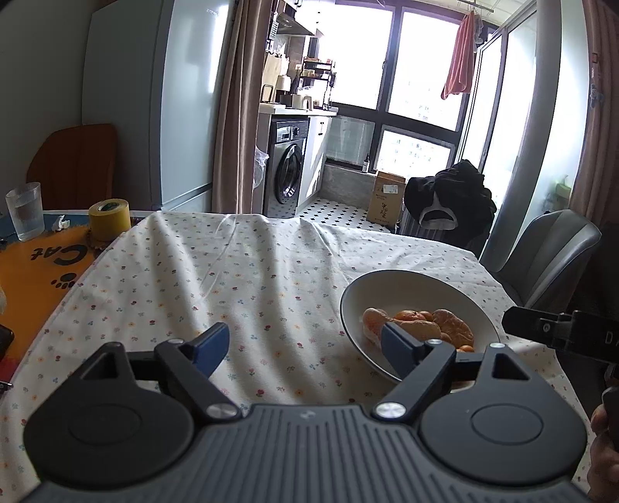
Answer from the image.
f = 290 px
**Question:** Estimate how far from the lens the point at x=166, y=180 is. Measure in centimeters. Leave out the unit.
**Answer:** 91.4

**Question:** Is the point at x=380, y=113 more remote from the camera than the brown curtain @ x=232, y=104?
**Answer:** yes

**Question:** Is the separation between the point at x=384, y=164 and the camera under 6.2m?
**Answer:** yes

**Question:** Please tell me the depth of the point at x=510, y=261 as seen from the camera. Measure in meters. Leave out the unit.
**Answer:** 1.100

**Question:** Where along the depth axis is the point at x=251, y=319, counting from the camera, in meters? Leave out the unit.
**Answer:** 0.324

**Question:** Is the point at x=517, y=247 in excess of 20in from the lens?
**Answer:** yes

